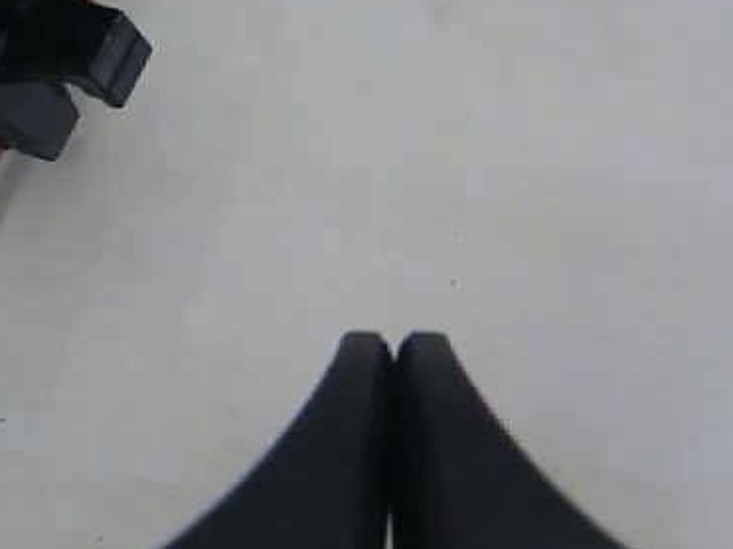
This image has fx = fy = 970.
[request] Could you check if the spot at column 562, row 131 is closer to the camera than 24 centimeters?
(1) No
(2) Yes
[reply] (1)
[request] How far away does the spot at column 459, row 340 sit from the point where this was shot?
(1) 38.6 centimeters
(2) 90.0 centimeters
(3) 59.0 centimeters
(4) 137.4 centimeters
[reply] (1)
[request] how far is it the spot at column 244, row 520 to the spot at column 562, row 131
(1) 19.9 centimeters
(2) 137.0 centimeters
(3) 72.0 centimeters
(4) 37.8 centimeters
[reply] (4)
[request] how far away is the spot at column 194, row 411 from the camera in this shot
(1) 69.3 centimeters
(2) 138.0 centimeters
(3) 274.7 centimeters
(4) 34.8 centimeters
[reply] (4)
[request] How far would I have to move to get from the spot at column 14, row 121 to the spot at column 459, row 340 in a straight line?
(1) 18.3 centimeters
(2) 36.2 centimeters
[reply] (1)
